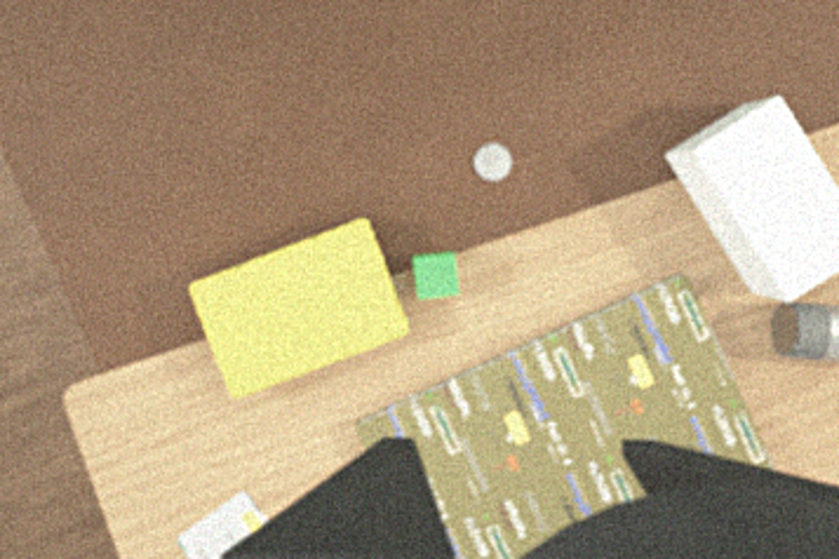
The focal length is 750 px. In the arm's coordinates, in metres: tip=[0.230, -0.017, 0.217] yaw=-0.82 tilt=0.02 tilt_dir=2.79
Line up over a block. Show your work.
Block: at (435, 275)
Where the gripper would land: (440, 288)
Gap right in the picture ≈ -0.002 m
Gap up in the picture ≈ 0.008 m
Picture right, in the arm's axes = (cos(yaw), sin(yaw)) = (cos(-0.82), sin(-0.82)) = (0.682, -0.731)
Picture up, in the arm's axes = (-sin(yaw), cos(yaw)) = (0.731, 0.682)
Move = gap right * picture right + gap up * picture up = -0.002 * (0.682, -0.731) + 0.008 * (0.731, 0.682) = (0.004, 0.007) m
Target = tip + move = (0.230, -0.017) + (0.004, 0.007) = (0.234, -0.010) m
Distance to move = sqrt(0.004^2 + 0.007^2) = 0.008 m
Already lined up (within 0.02 m)? 0.008 < 0.02, so yes
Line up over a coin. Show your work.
Coin: at (492, 163)
Where the gripper would land: (440, 288)
Gap right in the picture ≈ 0.031 m
Gap up in the picture ≈ 0.075 m
Picture right, in the arm's axes = (cos(yaw), sin(yaw)) = (cos(-0.82), sin(-0.82)) = (0.682, -0.731)
Picture up, in the arm's axes = (-sin(yaw), cos(yaw)) = (0.731, 0.682)
Move = gap right * picture right + gap up * picture up = 0.031 * (0.682, -0.731) + 0.075 * (0.731, 0.682) = (0.076, 0.028) m
Target = tip + move = (0.230, -0.017) + (0.076, 0.028) = (0.306, 0.011) m
Distance to move = sqrt(0.076^2 + 0.028^2) = 0.081 m
Already lined up (within 0.02 m)? 0.081 >= 0.02, so no
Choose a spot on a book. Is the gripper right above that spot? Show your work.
Book: at (567, 423)
Where the gripper would land: (440, 288)
Gap right in the picture ≈ 0.079 m
Gap up in the picture ≈ -0.081 m
Picture right, in the arm's axes = (cos(yaw), sin(yaw)) = (cos(-0.82), sin(-0.82)) = (0.682, -0.731)
Picture up, in the arm's axes = (-sin(yaw), cos(yaw)) = (0.731, 0.682)
Move = gap right * picture right + gap up * picture up = 0.079 * (0.682, -0.731) + (-0.081) * (0.731, 0.682) = (-0.005, -0.113) m
Target = tip + move = (0.230, -0.017) + (-0.005, -0.113) = (0.225, -0.130) m
Distance to move = sqrt((-0.005)^2 + (-0.113)^2) = 0.113 m
Lined up (within 0.02 m)? 0.113 >= 0.02, so no
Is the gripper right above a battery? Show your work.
Battery: at (837, 334)
Where the gripper would land: (440, 288)
Gap right in the picture ≈ 0.224 m
Gap up in the picture ≈ -0.021 m
Picture right, in the arm's axes = (cos(yaw), sin(yaw)) = (cos(-0.82), sin(-0.82)) = (0.682, -0.731)
Picture up, in the arm's axes = (-sin(yaw), cos(yaw)) = (0.731, 0.682)
Move = gap right * picture right + gap up * picture up = 0.224 * (0.682, -0.731) + (-0.021) * (0.731, 0.682) = (0.137, -0.178) m
Target = tip + move = (0.230, -0.017) + (0.137, -0.178) = (0.367, -0.195) m
Distance to move = sqrt(0.137^2 + (-0.178)^2) = 0.225 m
Lined up (within 0.02 m)? 0.225 >= 0.02, so no
